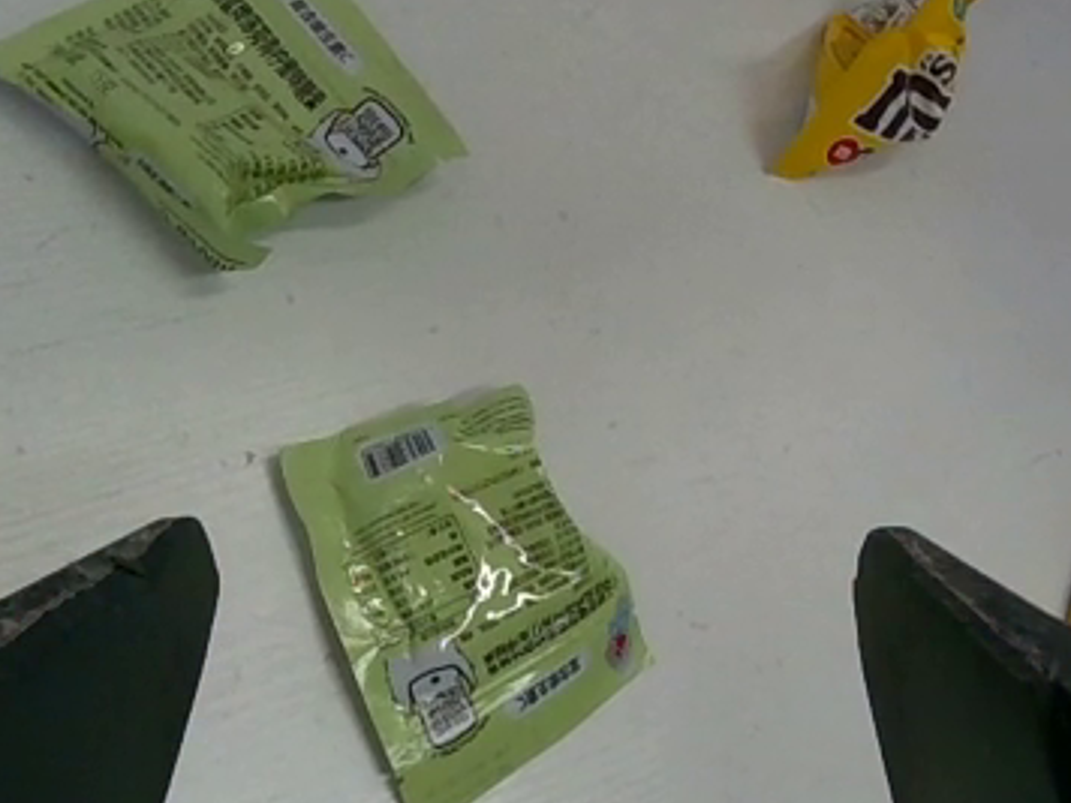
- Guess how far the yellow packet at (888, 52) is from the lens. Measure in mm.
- 409 mm
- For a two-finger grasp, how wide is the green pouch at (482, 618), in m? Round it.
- 0.08 m
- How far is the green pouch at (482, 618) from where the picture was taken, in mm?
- 313 mm
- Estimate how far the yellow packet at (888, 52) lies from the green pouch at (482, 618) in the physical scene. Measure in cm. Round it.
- 24 cm
